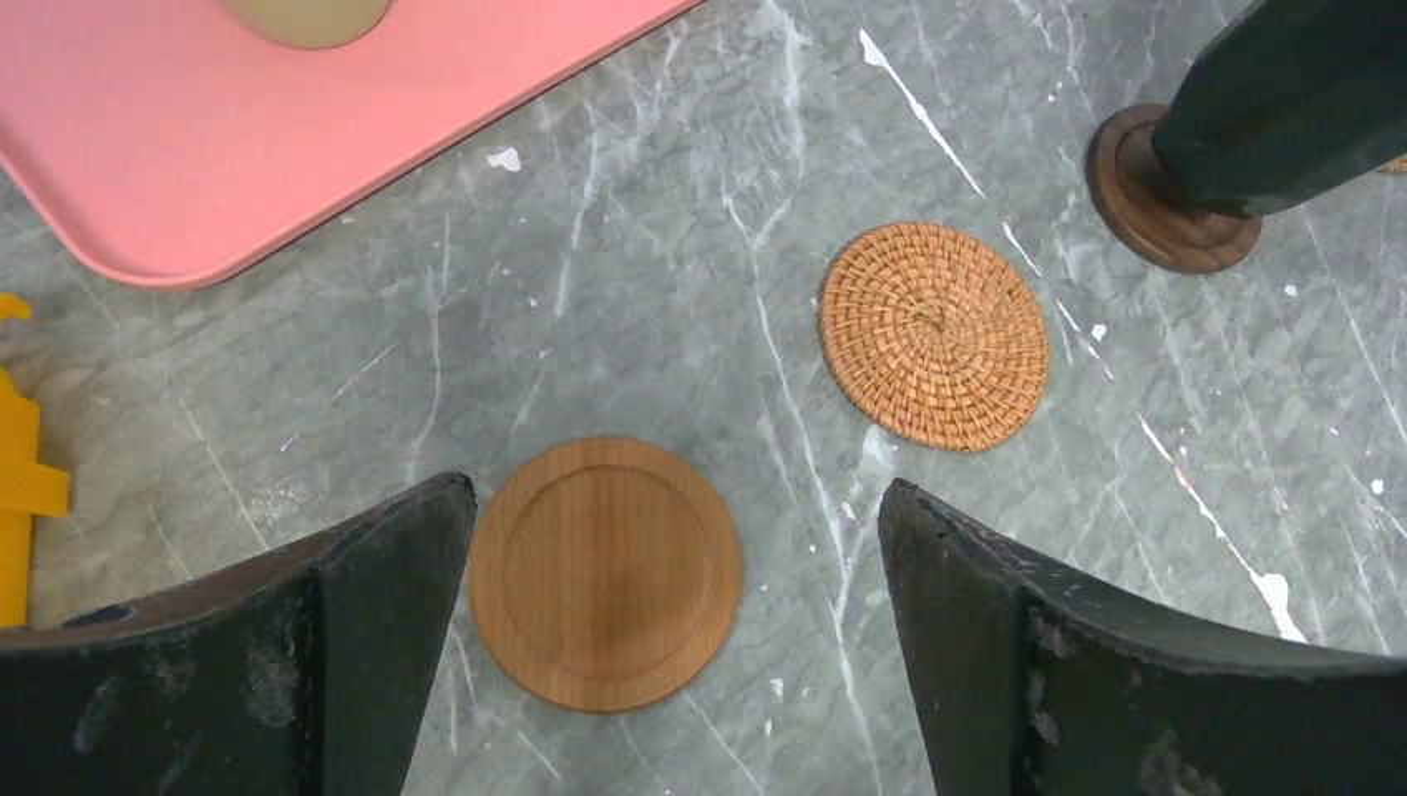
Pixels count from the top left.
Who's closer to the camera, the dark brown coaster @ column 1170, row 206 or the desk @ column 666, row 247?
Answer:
desk
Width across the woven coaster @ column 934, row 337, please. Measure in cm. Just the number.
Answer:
10.1
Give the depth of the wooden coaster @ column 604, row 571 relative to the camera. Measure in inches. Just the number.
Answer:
9.4
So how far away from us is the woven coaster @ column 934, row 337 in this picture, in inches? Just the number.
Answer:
11.4
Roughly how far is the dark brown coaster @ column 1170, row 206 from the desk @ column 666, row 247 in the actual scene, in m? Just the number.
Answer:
0.238
